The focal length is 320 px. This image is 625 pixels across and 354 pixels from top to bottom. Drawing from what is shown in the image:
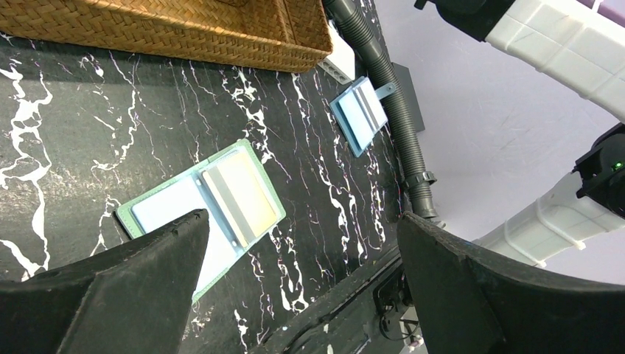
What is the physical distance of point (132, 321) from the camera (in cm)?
8.5

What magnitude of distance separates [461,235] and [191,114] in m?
0.710

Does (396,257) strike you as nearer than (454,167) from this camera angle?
Yes

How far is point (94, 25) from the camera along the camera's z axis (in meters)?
0.232

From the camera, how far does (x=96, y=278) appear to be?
72 millimetres

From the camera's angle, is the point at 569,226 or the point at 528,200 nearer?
the point at 569,226

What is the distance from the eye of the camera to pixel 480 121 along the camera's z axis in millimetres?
711

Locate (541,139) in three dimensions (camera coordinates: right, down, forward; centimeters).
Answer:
(48.2, -8.3, 64.7)

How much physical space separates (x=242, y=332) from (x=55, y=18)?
301 millimetres

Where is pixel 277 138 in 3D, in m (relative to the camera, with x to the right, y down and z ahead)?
(-0.038, -0.054, 0.412)

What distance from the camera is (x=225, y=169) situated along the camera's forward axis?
324 millimetres

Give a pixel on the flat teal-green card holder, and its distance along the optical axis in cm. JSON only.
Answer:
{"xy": [126, 217], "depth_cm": 25.3}

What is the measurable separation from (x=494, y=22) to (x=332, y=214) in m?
0.297

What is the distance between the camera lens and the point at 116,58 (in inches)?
10.89

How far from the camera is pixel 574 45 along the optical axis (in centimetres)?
27.1

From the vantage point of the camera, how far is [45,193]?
0.721 feet

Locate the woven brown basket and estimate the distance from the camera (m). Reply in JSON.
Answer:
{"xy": [184, 30], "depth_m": 0.273}

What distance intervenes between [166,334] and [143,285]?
2.6cm

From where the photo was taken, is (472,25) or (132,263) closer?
(132,263)
